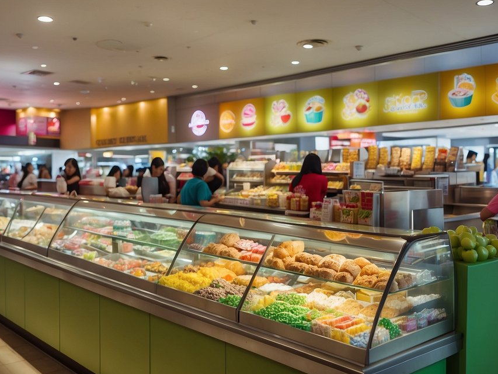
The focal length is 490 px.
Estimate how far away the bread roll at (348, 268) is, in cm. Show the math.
Endpoints: (341, 263), (360, 272)
Real span ≈ 11.0 cm
Span in pixels = √((360 − 341)² + (272 − 263)²) = 21 px
Distance from the camera = focal length × real span / span in pixels = 490 × 11.0 / 21 = 256.7 cm
